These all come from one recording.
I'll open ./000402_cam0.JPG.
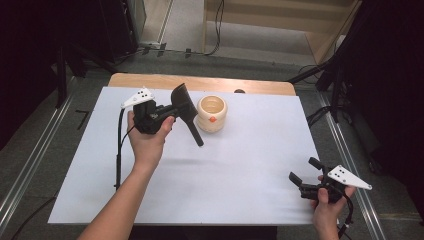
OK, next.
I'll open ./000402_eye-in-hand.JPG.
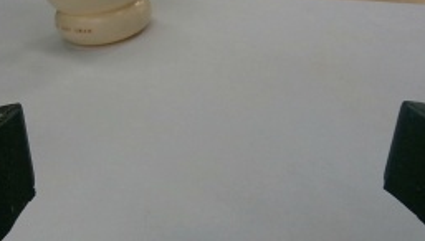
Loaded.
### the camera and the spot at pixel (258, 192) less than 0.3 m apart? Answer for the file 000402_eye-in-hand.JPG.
Yes.

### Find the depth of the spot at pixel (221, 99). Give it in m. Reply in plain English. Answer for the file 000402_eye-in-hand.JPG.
Estimated at 0.259 m.

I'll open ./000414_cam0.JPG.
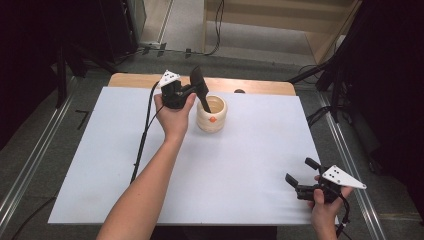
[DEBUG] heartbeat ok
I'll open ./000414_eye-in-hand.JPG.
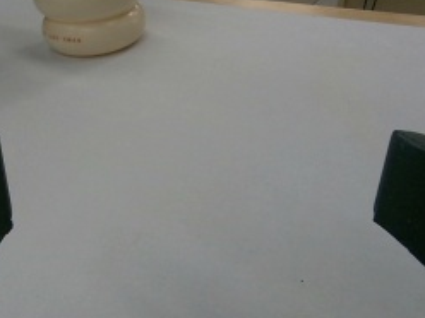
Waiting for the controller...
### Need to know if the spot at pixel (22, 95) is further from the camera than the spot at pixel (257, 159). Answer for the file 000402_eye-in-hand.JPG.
Yes.

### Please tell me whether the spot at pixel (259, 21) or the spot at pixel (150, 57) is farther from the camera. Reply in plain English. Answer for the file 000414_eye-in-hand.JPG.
Farther: the spot at pixel (259, 21)

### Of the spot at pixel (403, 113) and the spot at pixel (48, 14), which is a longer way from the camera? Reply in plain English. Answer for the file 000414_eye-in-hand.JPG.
It would be the spot at pixel (48, 14).

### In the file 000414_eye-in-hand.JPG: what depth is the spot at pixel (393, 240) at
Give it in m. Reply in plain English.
0.172 m from the camera.

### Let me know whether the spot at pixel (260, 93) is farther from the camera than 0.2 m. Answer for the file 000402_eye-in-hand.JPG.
Yes.

